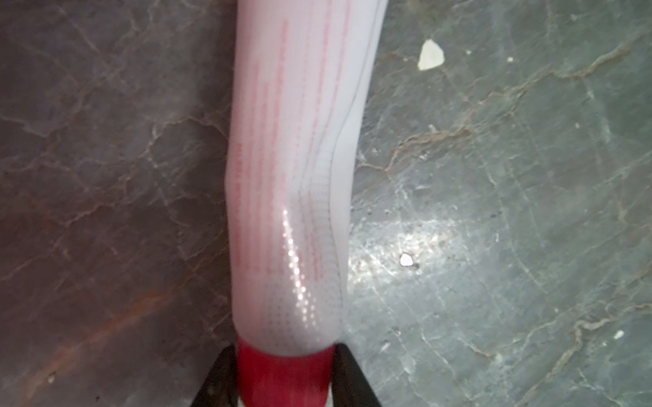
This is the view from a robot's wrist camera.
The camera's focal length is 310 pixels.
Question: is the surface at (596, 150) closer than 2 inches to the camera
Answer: nope

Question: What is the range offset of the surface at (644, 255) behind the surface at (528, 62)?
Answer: 1.1 inches more distance.

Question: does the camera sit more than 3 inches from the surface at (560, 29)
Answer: yep

